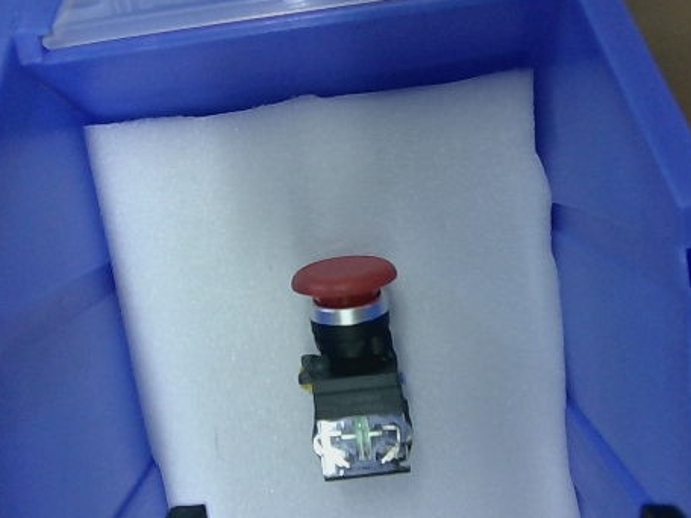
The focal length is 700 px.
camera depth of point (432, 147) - 10.5 inches
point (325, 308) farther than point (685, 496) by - 2.6 inches
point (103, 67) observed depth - 9.3 inches
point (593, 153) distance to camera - 8.4 inches
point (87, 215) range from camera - 10.4 inches
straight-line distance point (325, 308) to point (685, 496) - 5.0 inches
